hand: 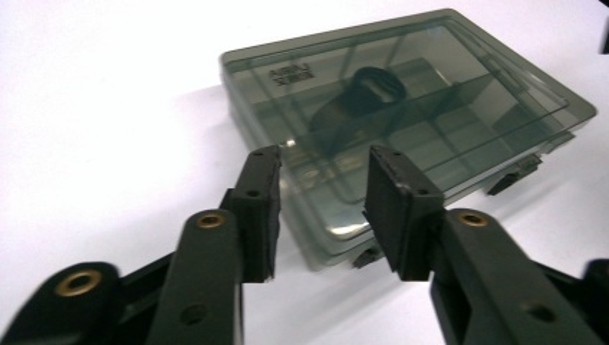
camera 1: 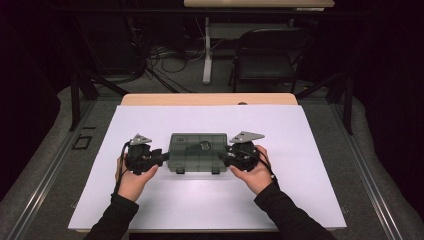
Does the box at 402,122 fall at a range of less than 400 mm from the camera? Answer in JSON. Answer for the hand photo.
{"estimate": true}

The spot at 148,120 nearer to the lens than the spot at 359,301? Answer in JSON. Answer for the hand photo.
{"estimate": false}

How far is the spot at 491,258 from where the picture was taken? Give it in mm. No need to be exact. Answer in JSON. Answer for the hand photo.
{"estimate_mm": 61}

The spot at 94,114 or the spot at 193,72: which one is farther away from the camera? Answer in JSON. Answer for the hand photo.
{"estimate": "spot at 193,72"}

